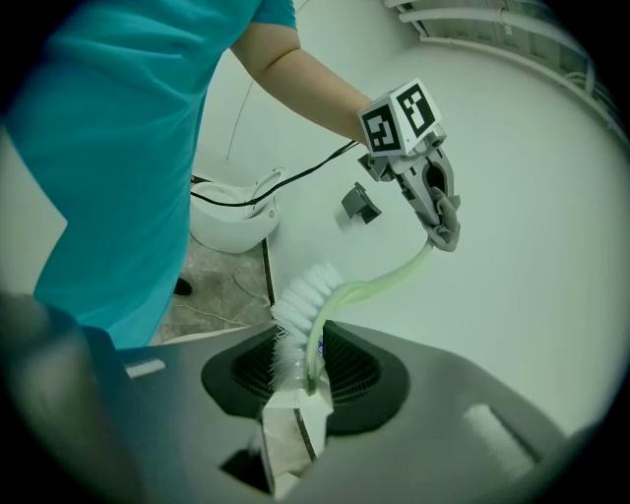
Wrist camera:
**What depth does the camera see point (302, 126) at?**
1164 mm or so.

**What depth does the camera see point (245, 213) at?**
962 mm or so.

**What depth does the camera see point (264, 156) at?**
1312 mm or so.

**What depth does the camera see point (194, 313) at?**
829 mm or so.

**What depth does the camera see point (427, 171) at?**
165 mm or so.

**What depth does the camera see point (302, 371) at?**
86 mm or so.

